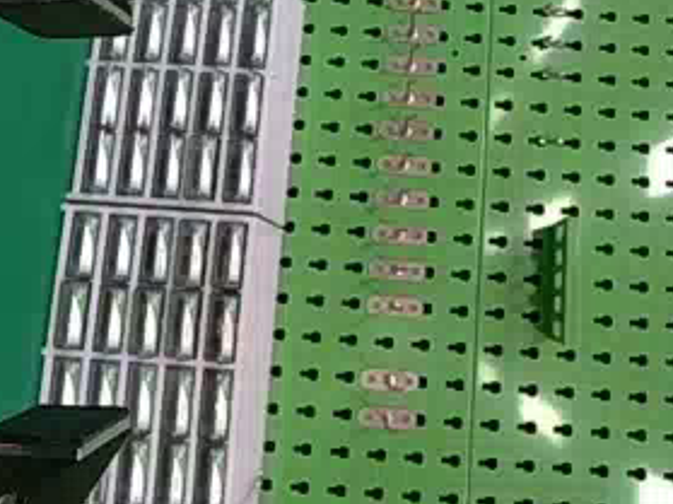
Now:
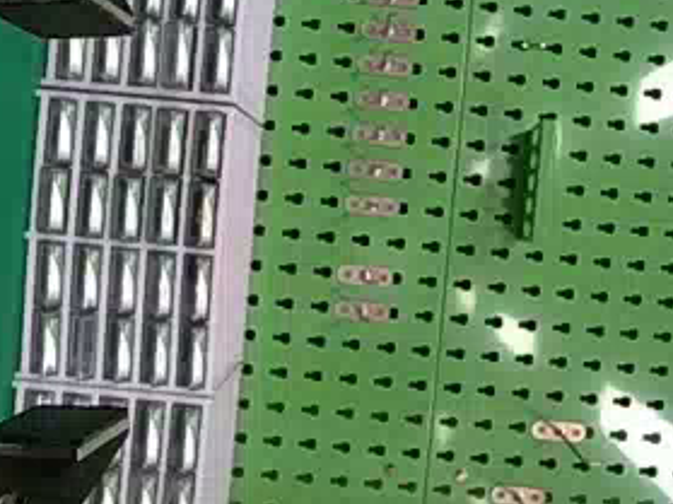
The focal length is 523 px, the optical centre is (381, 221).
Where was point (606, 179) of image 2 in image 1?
[635, 272]
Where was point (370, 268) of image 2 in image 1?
[394, 372]
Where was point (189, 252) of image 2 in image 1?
[208, 366]
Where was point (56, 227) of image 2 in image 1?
[74, 343]
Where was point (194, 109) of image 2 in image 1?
[216, 220]
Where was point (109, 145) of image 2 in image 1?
[131, 258]
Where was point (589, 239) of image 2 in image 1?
[622, 336]
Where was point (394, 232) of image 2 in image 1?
[418, 333]
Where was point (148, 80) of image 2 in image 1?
[171, 192]
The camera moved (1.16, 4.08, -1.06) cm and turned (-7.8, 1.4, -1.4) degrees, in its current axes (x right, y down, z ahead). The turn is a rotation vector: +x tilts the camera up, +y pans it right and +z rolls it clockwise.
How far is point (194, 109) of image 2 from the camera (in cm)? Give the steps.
Same point in image 1: (216, 220)
Lens distortion: small
Corrected for the turn = (216, 220) rotated by (7.8, -1.4, 1.4) degrees = (201, 144)
Disparity in y = 144 - 109 = 35 px
Pixels from centre = 144 - 221 = -77 px
Depth = (focal length * move down - pixels from centre * move ahead) / disparity = (523 * 4.08 - (-77) * (-1.06)) / 35 = (2133.84 - 81.62) / 35 = 2052.22 / 35 = 58.6 cm
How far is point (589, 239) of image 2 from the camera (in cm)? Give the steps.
Same point in image 1: (622, 336)
Lens distortion: small
Corrected for the turn = (622, 336) rotated by (7.8, -1.4, 1.4) degrees = (600, 268)
Disparity in y = 268 - 239 = 29 px
Pixels from centre = 268 - 221 = 47 px
Depth = (focal length * move down - pixels from centre * move ahead) / disparity = (523 * 4.08 - 47 * (-1.06)) / 29 = (2133.84 - (-49.82)) / 29 = 2183.66 / 29 = 75.3 cm
